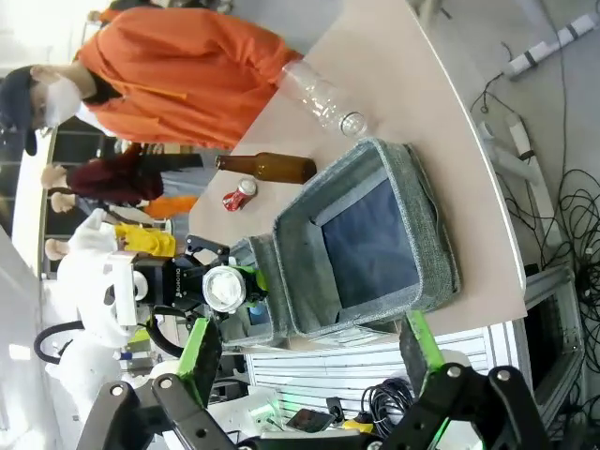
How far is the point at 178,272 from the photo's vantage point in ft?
1.502

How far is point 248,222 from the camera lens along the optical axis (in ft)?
2.950

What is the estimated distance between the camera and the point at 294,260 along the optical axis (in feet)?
2.042

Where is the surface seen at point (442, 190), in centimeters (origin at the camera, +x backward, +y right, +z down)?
(-41.9, 18.7, -5.3)

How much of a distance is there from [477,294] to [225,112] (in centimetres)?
73.3

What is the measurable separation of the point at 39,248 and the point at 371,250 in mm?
5516

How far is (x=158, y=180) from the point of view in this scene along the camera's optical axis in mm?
2127

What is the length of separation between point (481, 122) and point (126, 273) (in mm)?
1332

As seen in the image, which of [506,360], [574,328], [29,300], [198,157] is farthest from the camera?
[29,300]

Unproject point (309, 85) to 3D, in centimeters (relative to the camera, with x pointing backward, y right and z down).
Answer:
(-60.1, 1.8, -27.4)

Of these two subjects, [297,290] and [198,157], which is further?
[198,157]

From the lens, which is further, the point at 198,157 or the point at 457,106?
the point at 198,157

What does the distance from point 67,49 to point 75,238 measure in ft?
11.669

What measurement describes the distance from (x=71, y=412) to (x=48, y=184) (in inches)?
157.46

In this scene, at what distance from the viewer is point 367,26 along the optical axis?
0.514 metres

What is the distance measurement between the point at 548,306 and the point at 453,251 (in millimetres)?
757

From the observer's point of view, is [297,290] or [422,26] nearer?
[422,26]

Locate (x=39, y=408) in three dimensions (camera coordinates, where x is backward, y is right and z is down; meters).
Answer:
(-3.040, -3.382, 2.296)

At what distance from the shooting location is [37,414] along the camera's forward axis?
9.430 feet

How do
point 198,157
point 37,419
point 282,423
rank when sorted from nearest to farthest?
point 282,423
point 198,157
point 37,419

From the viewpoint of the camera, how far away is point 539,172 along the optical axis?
998mm

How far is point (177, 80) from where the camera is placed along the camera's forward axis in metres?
0.721

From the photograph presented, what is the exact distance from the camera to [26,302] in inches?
138.14
